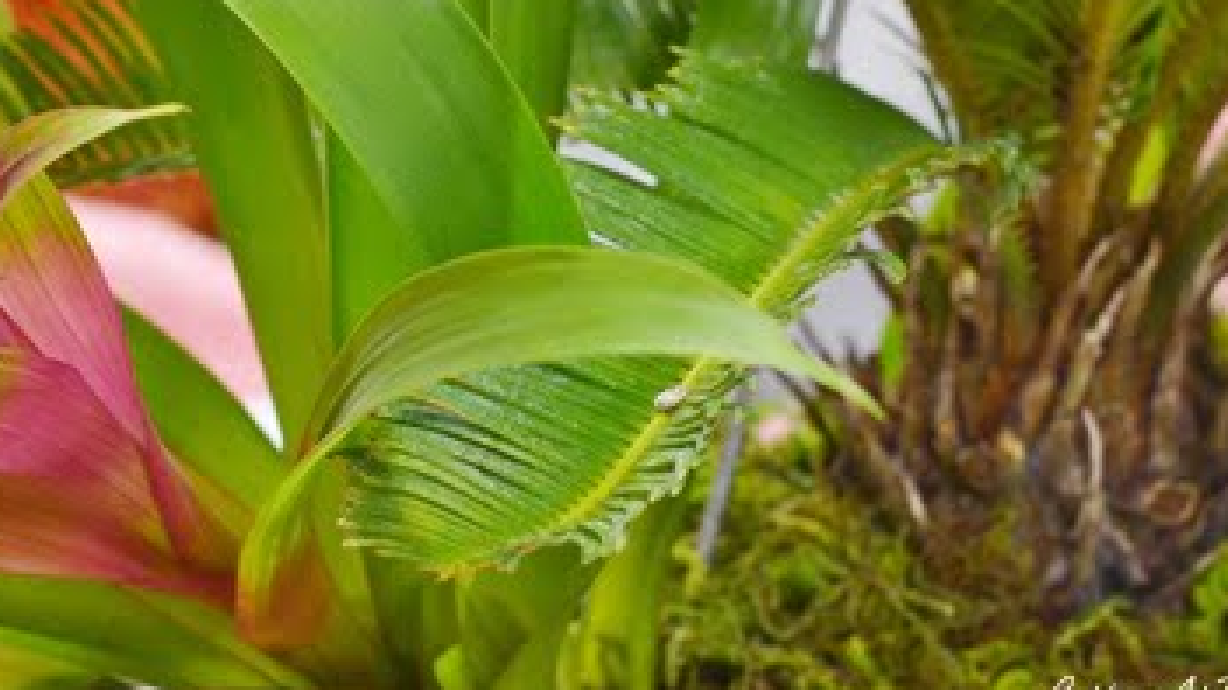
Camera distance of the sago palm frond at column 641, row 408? 60.7 centimeters
